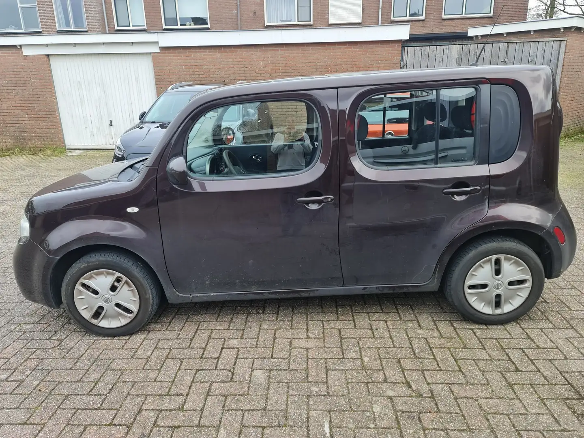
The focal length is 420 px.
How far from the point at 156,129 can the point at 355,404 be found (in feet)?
20.9

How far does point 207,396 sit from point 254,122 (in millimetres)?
1878

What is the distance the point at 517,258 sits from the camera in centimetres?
304

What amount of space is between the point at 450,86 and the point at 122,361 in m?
2.98

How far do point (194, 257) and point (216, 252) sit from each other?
170 mm

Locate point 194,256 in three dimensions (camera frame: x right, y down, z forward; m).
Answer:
(-0.72, 0.27, 3.08)

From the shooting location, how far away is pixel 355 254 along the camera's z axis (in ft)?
10.1

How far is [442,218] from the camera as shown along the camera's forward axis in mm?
2994

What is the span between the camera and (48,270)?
10.2 feet

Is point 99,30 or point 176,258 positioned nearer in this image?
point 176,258

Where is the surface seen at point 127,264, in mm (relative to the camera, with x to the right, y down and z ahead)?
(-1215, 337, 3076)

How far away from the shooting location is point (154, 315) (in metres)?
3.51

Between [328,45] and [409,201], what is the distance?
9641 mm

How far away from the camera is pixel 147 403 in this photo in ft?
8.29

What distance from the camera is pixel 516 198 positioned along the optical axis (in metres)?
2.95

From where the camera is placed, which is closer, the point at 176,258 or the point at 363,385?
the point at 363,385

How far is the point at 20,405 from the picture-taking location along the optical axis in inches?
100

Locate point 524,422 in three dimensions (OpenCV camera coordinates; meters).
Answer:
(1.28, 1.11, 2.28)

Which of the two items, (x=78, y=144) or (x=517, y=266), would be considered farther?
(x=78, y=144)

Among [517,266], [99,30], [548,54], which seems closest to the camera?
[517,266]

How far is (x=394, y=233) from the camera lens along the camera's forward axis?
3.03 meters

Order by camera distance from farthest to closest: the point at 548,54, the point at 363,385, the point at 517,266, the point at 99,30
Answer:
the point at 99,30, the point at 548,54, the point at 517,266, the point at 363,385

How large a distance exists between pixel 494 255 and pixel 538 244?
43 cm
